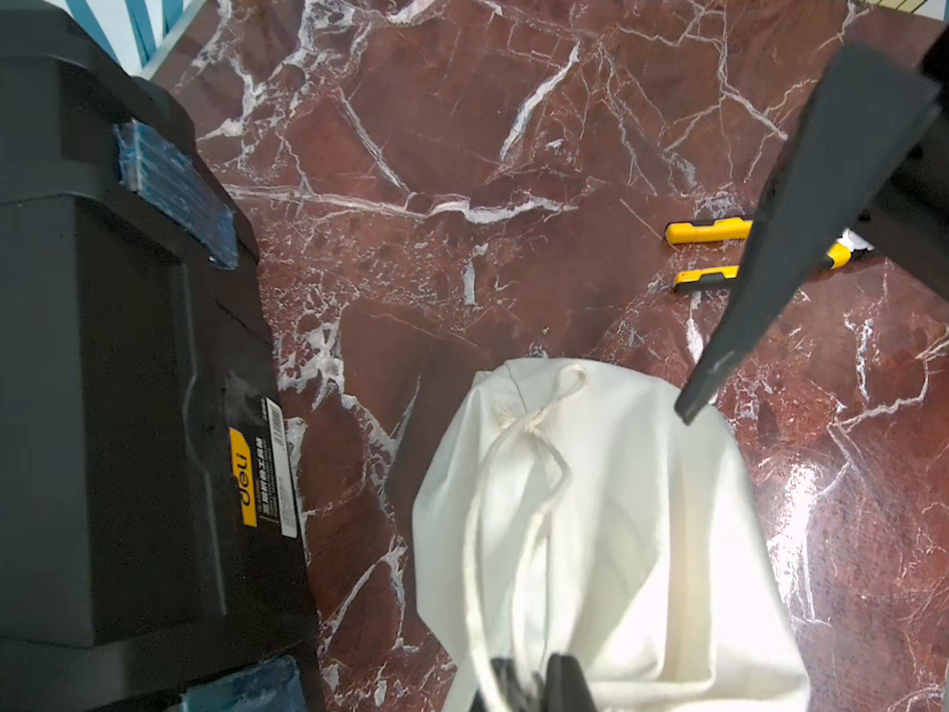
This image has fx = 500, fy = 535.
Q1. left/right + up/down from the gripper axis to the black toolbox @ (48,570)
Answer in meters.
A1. Left by 0.154 m, down by 0.032 m

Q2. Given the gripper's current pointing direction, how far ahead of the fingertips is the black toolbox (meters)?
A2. Around 0.057 m

